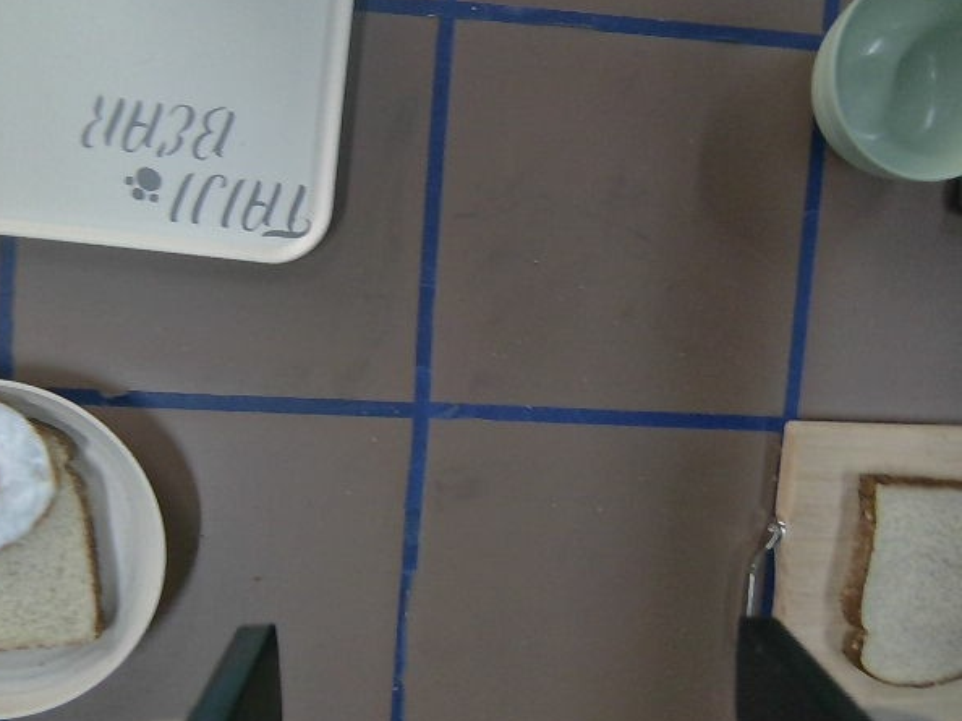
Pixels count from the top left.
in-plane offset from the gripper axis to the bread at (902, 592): 27.9 centimetres to the right, then 11.6 centimetres down
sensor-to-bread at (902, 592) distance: 47.8 centimetres
